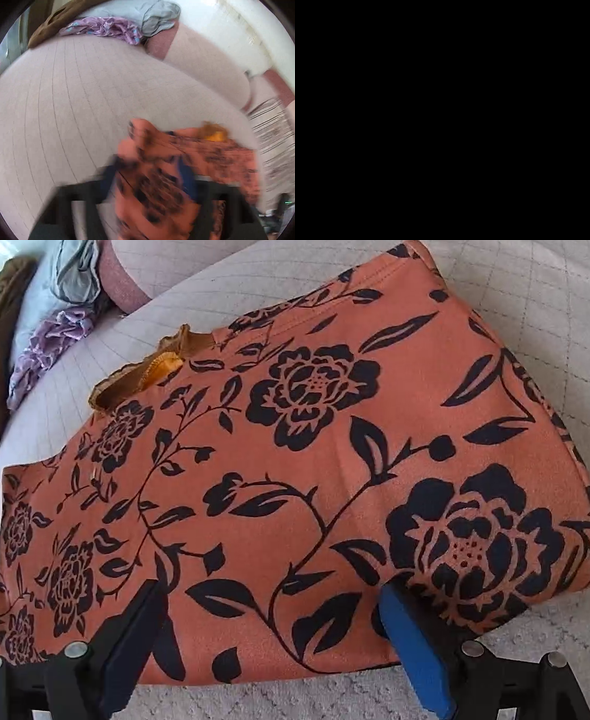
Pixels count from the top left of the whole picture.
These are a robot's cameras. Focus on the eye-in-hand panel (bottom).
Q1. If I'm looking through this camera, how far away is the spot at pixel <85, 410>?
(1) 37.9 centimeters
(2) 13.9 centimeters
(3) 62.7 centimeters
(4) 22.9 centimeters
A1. (1)

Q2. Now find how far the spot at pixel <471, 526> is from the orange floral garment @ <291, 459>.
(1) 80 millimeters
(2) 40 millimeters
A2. (1)

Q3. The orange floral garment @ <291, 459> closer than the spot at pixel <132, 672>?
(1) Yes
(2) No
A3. (2)

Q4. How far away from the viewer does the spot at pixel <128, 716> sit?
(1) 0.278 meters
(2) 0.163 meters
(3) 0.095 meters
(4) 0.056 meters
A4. (2)

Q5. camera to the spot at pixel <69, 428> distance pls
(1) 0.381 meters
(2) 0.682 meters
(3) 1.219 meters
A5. (1)

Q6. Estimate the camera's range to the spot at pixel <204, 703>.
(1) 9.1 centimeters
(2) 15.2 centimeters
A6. (2)

